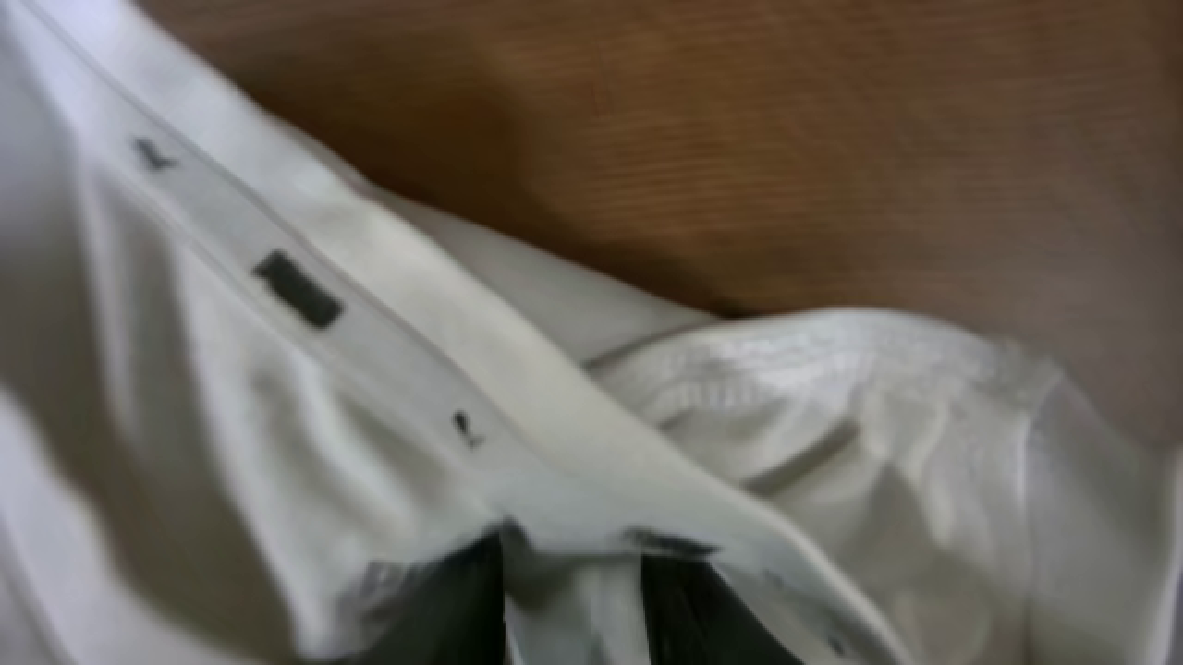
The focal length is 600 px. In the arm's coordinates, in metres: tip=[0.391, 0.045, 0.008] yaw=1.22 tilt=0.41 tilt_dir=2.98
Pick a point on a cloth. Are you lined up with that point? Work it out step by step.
Cloth: at (326, 385)
Spot straight below the gripper: (587, 537)
Gap right in the picture ≈ -0.050 m
Gap up in the picture ≈ 0.023 m
Picture right, in the arm's axes = (cos(yaw), sin(yaw)) = (cos(1.22), sin(1.22)) = (0.344, 0.939)
Picture up, in the arm's axes = (-sin(yaw), cos(yaw)) = (-0.939, 0.344)
Move = gap right · picture right + gap up · picture up = -0.050 · (0.344, 0.939) + 0.023 · (-0.939, 0.344) = (-0.039, -0.039) m
New position = tip + move = (0.391, 0.045) + (-0.039, -0.039) = (0.352, 0.006) m
Length of the move = √((-0.039)² + (-0.039)²) = 0.055 m
Lined up (within 0.02 m)? 0.055 ≥ 0.02, so no
